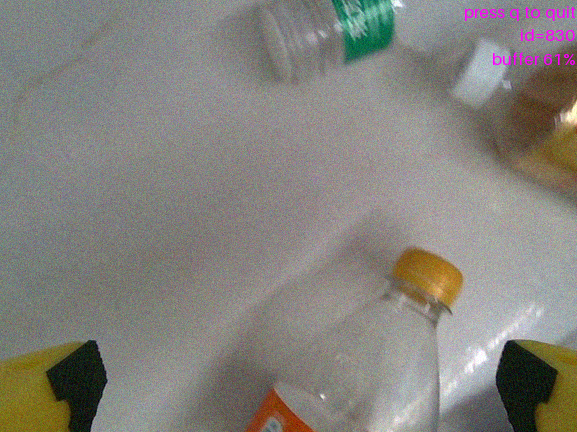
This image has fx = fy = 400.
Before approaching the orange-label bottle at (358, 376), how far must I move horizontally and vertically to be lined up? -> right: 1.0 inches; down: 2.3 inches
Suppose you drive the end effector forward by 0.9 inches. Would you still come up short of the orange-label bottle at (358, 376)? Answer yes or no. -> yes
